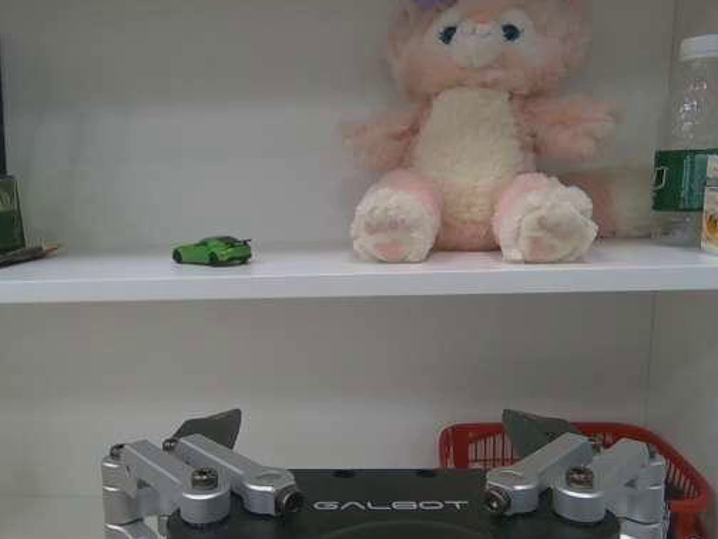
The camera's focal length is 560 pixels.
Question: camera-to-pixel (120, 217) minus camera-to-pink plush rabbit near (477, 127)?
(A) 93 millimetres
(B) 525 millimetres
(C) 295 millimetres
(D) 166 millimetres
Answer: (D) 166 millimetres

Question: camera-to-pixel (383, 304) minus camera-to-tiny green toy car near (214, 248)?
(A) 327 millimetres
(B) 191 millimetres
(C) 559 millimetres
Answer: (B) 191 millimetres

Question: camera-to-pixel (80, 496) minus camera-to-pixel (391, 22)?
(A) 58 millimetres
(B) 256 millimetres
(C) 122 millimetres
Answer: (C) 122 millimetres

